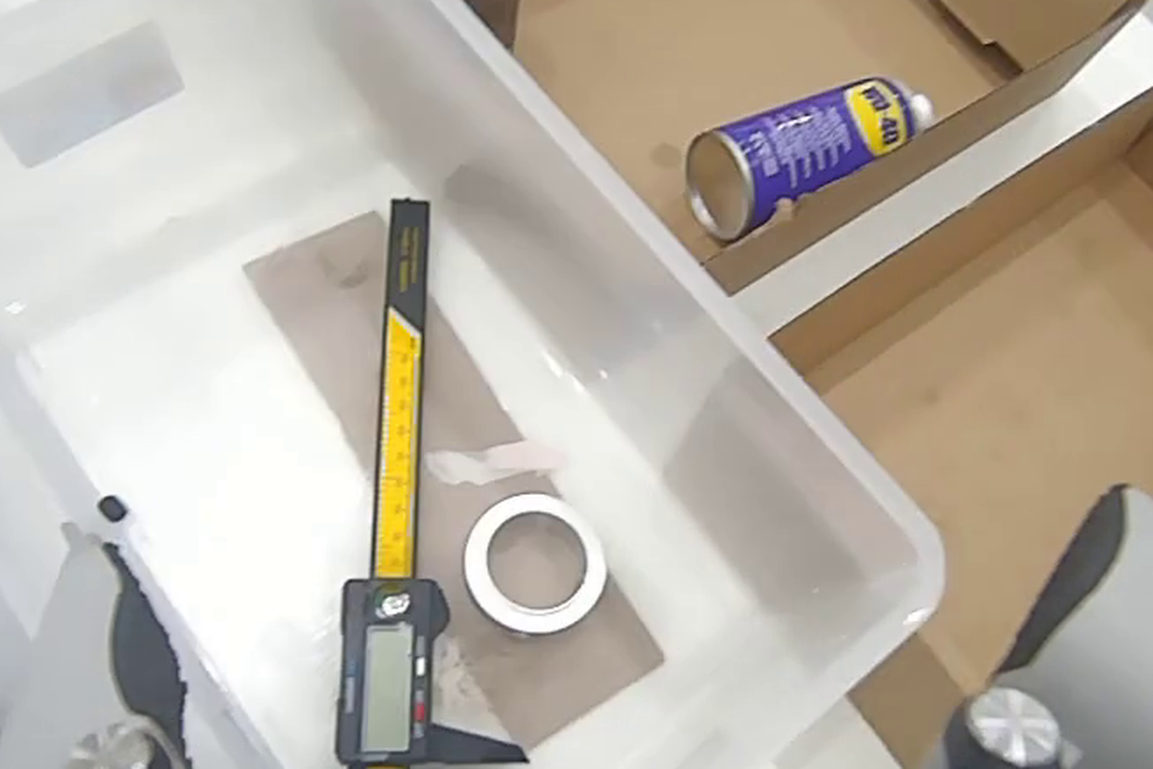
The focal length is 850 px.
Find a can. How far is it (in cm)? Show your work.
Pixel: (741, 171)
Endpoints: (689, 201), (902, 86)
Apparent size = sqrt((902 - 689)^2 + (201 - 86)^2) = 242 px
True size: about 10.0 cm
Distance from the camera = focal length * true size / apparent size = 850 * 10.0 / 242 = 35.1 cm
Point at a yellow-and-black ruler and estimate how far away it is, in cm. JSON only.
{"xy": [403, 766], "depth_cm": 26.9}
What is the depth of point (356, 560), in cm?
30.0
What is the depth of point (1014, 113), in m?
0.407
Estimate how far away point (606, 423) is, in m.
0.331
